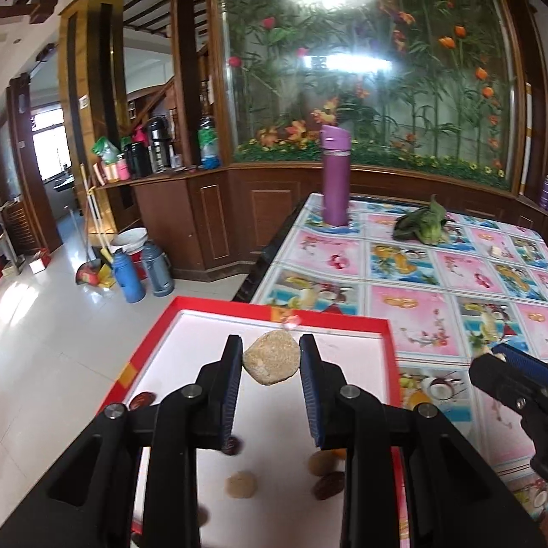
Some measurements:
grip width for the beige crumbly chunk at (x=272, y=358) (meters) = 0.025
the red-rimmed white tray depth estimate (meters) = 0.292
the purple bottle at (x=335, y=139) observed depth (meters) = 0.456
